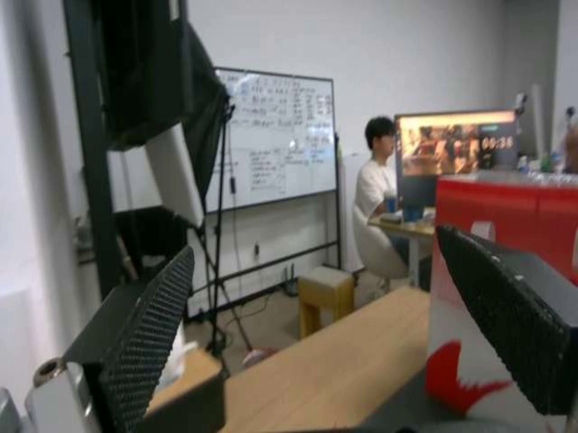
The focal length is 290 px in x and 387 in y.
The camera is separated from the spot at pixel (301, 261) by 3.25 m.
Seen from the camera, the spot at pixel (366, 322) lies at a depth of 0.76 m.
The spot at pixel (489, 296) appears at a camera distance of 0.09 m.
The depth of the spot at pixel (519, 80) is 4.94 m.
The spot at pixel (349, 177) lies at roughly 3.16 m from the camera.
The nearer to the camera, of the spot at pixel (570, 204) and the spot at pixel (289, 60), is the spot at pixel (570, 204).
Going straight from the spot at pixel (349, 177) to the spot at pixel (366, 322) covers 2.51 m.
